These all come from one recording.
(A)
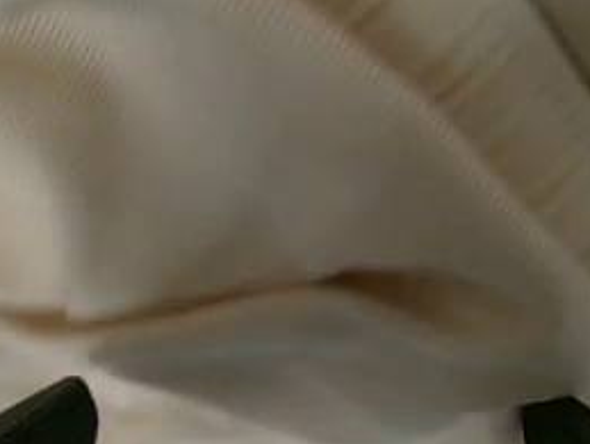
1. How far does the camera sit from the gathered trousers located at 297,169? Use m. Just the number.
0.129
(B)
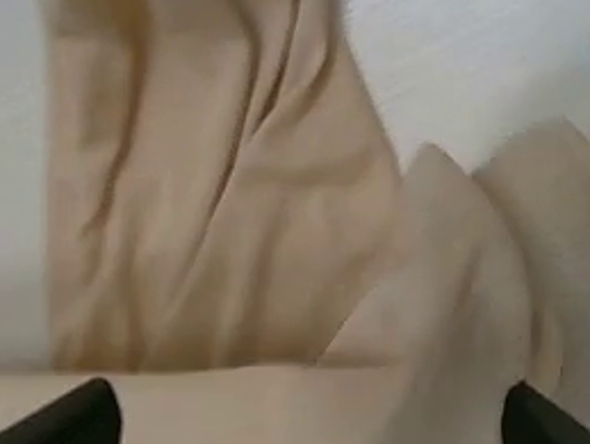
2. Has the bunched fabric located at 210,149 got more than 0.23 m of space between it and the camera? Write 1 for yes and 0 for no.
1
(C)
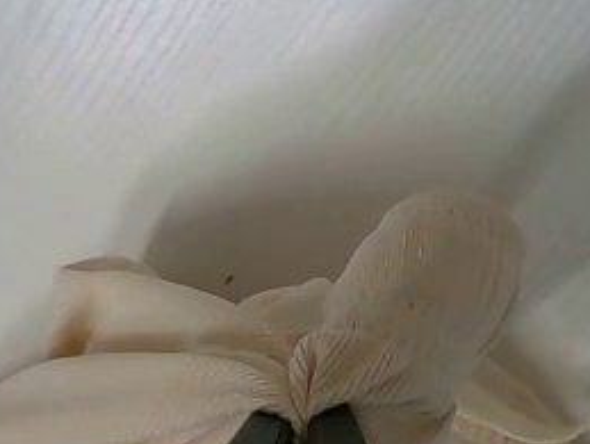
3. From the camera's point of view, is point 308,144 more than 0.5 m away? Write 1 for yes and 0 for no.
0
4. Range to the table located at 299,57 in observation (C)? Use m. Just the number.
0.258
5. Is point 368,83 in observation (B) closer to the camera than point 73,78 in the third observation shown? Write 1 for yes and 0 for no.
0
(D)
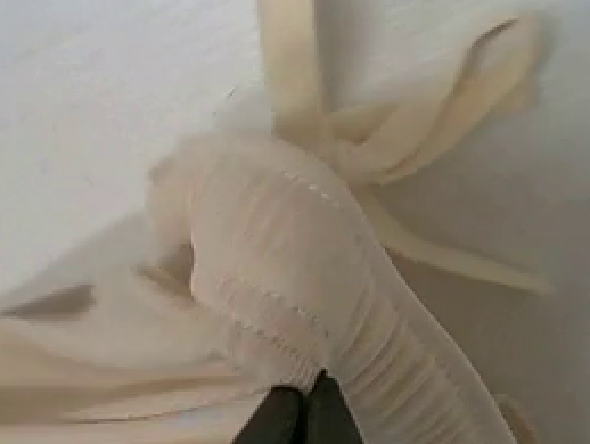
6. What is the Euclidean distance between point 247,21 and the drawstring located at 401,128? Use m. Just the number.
0.050
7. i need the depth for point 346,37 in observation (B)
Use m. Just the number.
0.373
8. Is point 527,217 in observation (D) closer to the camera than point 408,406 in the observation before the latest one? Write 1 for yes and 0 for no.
0
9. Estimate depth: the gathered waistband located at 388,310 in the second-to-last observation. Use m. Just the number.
0.150
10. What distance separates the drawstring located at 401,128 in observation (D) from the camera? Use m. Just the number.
0.241
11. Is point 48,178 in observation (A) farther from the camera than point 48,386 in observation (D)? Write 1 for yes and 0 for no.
0
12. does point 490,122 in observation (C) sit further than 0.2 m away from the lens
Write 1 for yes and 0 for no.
1
